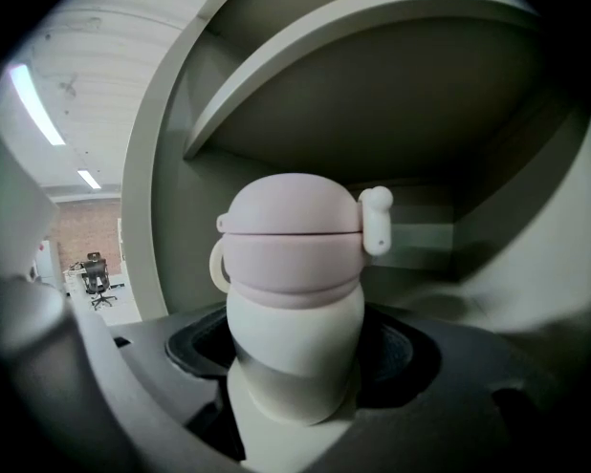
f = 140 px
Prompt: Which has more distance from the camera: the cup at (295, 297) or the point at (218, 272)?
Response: the point at (218, 272)

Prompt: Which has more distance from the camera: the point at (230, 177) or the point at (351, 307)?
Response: the point at (230, 177)

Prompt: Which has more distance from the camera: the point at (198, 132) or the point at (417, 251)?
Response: the point at (417, 251)

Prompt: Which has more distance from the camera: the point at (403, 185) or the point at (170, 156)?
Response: the point at (403, 185)

